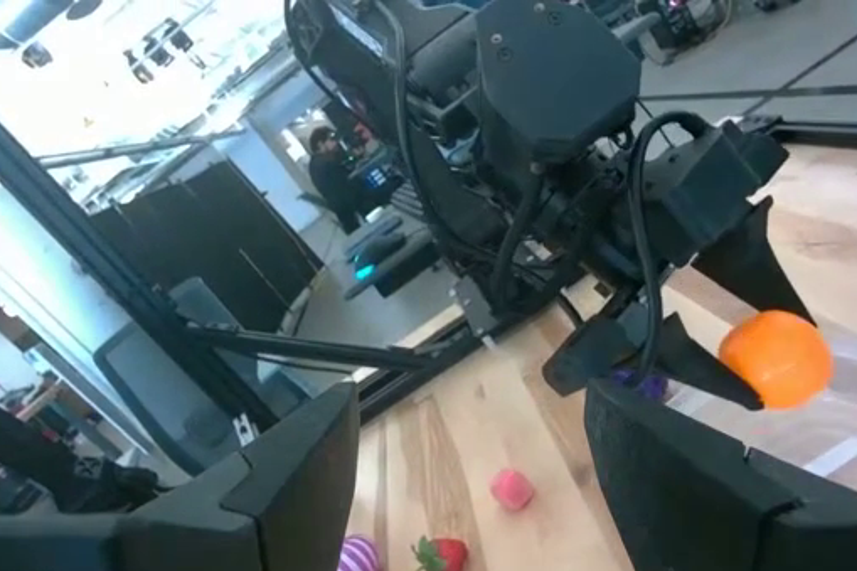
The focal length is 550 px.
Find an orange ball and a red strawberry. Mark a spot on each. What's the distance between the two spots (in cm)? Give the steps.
Orange ball: pixel (773, 351), depth: about 28.3 cm
Red strawberry: pixel (443, 553), depth: about 41.3 cm
Offset in the image plane: about 23.3 cm
Depth offset = 41.3 - 28.3 = 13.0 cm
Straight-line distance = sqrt(offset in the image plane^2 + depth offset^2) = sqrt(23.3^2 + 13.0^2) = 26.7 cm
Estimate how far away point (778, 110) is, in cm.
279.9
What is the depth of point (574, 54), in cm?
23.3
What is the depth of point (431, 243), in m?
1.069
